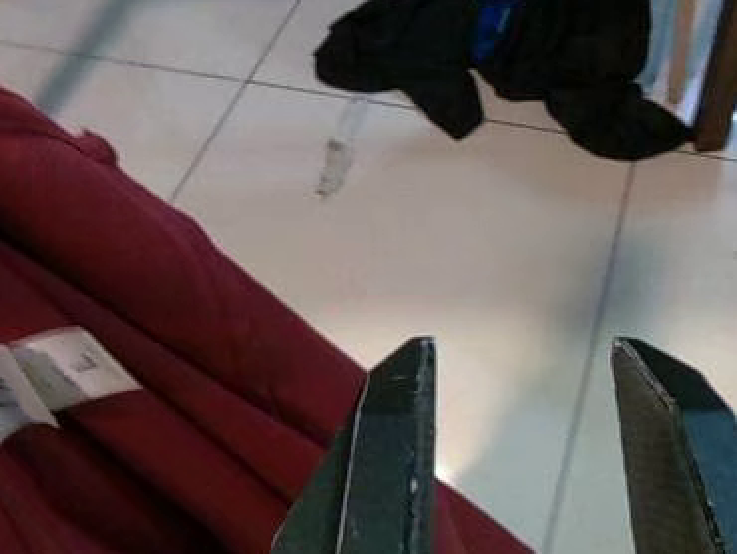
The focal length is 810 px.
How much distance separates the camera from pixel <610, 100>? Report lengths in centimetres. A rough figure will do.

Approximately 99 centimetres.

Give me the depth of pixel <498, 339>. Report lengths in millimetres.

Somewhere near 883 millimetres.

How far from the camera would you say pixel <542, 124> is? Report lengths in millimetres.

It's about 1044 millimetres away.

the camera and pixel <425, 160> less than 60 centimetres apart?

nope

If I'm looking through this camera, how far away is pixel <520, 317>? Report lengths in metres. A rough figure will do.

About 0.89 metres.

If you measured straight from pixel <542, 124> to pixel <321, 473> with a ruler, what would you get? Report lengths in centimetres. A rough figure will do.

Somewhere around 101 centimetres.

